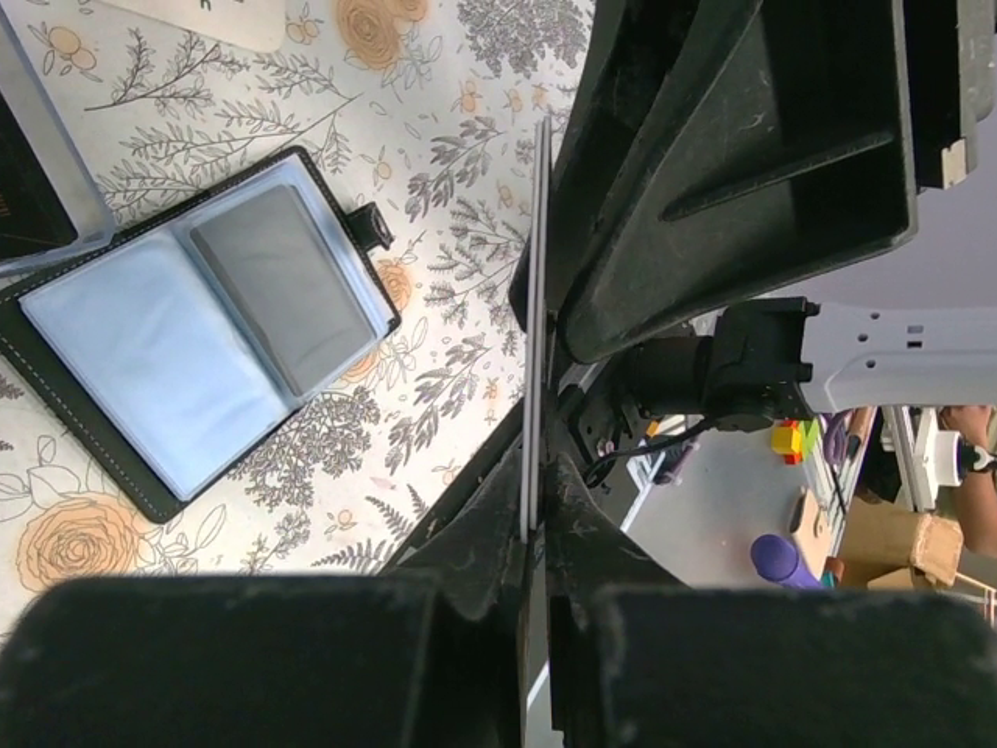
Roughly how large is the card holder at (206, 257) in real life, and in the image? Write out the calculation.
True size ≈ 15.7 cm
Edges: (63, 419), (330, 193)
Apparent size = sqrt((330 - 63)^2 + (419 - 193)^2) = 350 px
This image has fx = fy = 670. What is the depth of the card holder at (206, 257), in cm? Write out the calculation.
Distance from the camera = focal length * true size / apparent size = 670 * 15.7 / 350 = 30.1 cm
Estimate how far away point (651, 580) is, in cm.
8.0
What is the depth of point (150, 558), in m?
0.270
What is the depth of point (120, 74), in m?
0.267
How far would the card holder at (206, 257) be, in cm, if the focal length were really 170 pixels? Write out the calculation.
Distance from the camera = focal length * true size / apparent size = 170 * 15.7 / 350 = 7.6 cm
